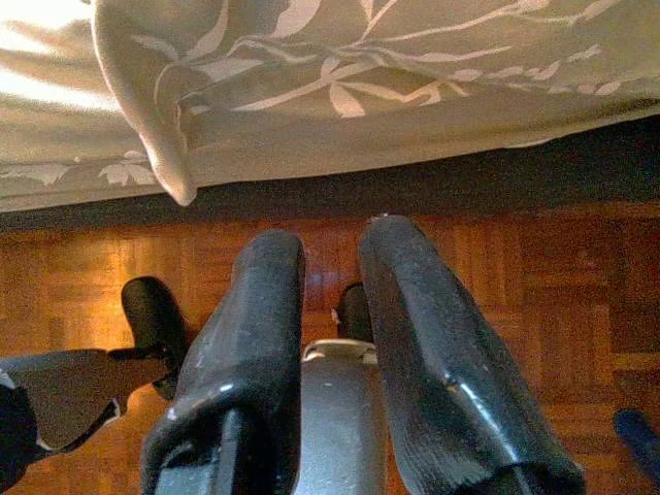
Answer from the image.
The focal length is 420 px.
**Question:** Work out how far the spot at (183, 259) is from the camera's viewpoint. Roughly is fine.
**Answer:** That's 0.68 meters.

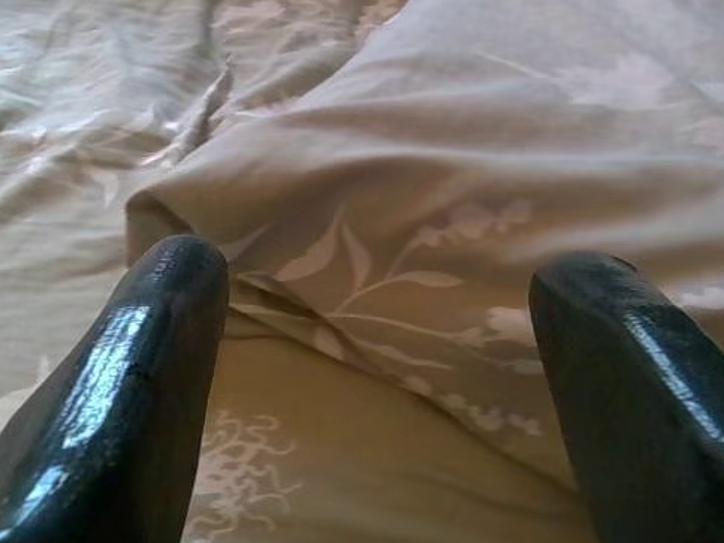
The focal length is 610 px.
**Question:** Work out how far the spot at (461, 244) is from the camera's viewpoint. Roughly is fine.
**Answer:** That's 0.26 meters.

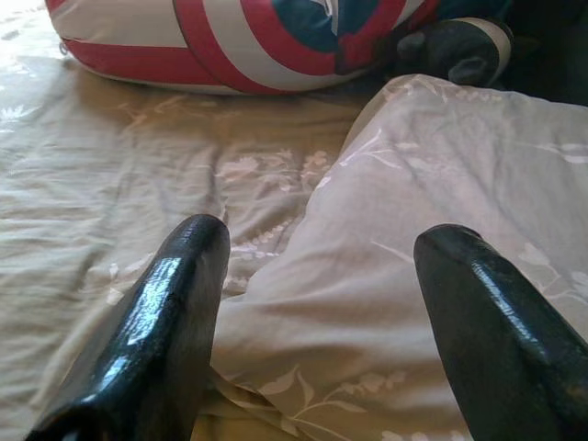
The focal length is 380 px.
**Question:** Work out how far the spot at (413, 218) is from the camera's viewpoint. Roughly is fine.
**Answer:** That's 0.39 meters.

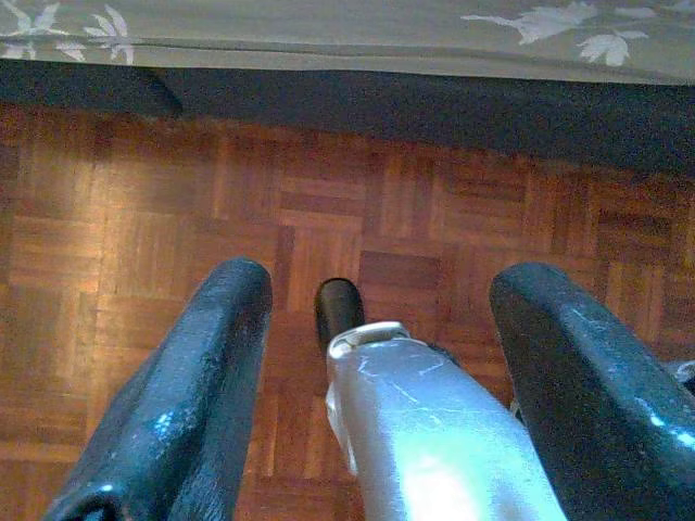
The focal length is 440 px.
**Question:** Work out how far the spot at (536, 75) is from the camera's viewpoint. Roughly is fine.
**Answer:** That's 0.38 meters.

